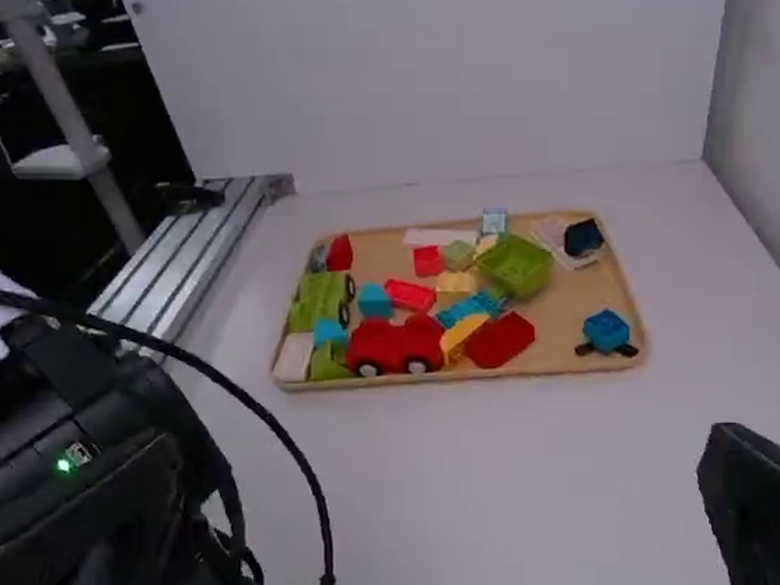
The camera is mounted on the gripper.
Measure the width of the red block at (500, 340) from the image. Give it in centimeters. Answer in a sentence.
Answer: The physical width of the red block at (500, 340) comes out to 4.3 cm.
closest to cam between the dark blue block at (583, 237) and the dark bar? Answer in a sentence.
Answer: Weighing the dark blue block at (583, 237) against the dark bar for camera distance, the nearer is the dark bar.
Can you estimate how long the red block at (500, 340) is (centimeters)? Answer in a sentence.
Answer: In the real world, the longest dimension of the red block at (500, 340) is about 6.7 cm.
